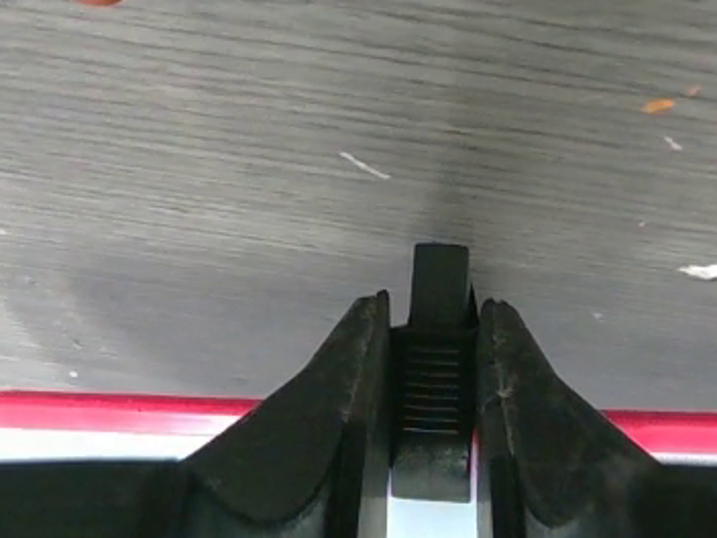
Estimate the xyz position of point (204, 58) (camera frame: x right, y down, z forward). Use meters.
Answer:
(-0.022, -0.031, 0.129)

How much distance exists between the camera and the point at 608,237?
5.93 inches

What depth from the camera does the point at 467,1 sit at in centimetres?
11.1

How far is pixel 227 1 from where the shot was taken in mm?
119

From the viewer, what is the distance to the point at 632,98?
0.121 metres

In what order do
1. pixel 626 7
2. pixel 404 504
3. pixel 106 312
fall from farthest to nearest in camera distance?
pixel 106 312, pixel 404 504, pixel 626 7

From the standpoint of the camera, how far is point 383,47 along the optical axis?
121mm

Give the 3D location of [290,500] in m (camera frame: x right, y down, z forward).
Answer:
(-0.005, 0.017, 0.068)

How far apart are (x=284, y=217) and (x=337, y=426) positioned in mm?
77

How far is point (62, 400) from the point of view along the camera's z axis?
6.46 inches

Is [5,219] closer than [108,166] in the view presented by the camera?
No

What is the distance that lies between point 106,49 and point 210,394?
13.2 cm

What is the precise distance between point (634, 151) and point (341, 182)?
49mm

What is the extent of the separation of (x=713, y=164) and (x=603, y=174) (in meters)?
0.017

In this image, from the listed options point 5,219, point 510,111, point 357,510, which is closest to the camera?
point 357,510

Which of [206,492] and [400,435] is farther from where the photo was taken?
[400,435]

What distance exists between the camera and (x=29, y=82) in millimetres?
142

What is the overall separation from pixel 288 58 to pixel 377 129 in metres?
0.019

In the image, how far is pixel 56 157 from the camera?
15.9cm

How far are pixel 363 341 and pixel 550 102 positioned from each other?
0.043 meters

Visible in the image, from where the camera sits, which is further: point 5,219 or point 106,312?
point 106,312

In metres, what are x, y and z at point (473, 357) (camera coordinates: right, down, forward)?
(0.018, 0.013, 0.136)

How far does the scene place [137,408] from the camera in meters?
0.161
